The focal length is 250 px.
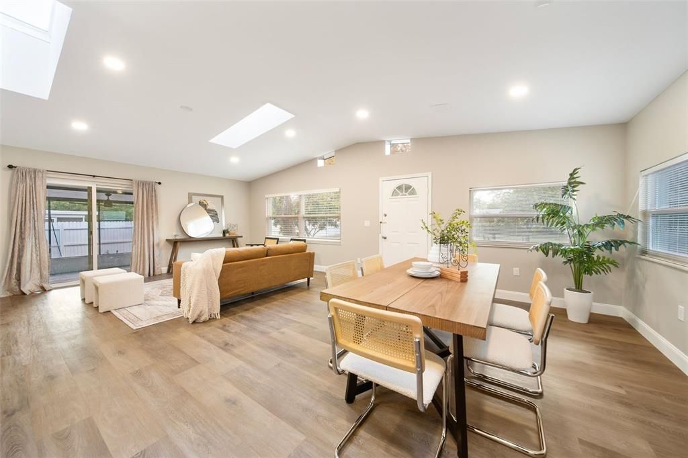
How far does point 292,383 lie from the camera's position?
1.81m

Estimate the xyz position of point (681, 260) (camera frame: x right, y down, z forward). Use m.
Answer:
(2.91, 0.27, 2.12)

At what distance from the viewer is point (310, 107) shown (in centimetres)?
345

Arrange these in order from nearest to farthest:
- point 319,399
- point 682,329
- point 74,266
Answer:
point 319,399, point 682,329, point 74,266

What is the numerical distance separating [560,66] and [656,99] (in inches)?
47.8

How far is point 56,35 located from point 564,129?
5.71 m

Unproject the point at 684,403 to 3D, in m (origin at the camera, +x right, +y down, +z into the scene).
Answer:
(2.23, 1.14, 1.61)

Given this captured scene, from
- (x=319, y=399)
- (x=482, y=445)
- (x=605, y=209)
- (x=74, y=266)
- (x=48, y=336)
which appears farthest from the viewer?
(x=74, y=266)

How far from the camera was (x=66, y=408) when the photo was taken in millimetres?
1557

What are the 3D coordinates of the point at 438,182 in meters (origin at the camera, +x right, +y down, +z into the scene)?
(1.61, -0.78, 4.20)

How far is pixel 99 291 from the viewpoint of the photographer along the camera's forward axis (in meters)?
3.12

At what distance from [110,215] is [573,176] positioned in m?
7.69

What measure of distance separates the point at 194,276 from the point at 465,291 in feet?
9.46

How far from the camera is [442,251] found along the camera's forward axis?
92.0 inches

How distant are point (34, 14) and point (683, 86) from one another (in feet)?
19.0

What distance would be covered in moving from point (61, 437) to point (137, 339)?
3.91 ft

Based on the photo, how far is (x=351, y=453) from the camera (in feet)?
4.14

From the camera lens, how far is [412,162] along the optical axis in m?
4.47

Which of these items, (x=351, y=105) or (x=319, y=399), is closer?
(x=319, y=399)

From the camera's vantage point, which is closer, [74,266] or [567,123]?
[567,123]

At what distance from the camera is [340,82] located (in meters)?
2.81

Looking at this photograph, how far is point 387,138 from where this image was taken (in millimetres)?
4641
